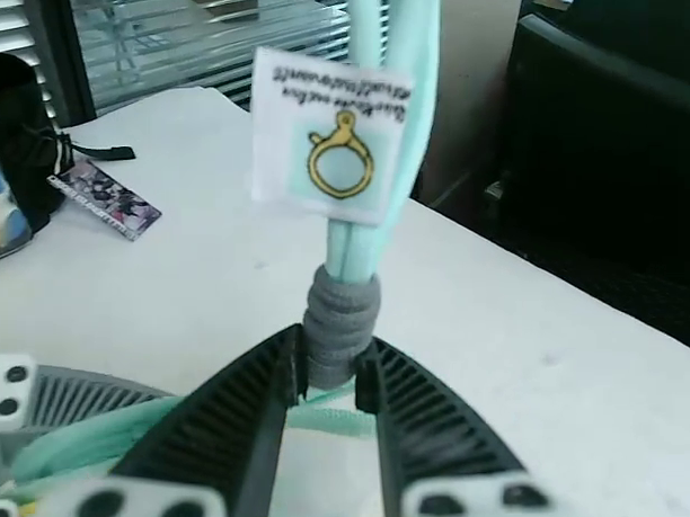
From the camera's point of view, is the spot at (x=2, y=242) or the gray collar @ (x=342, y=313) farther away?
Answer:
The spot at (x=2, y=242).
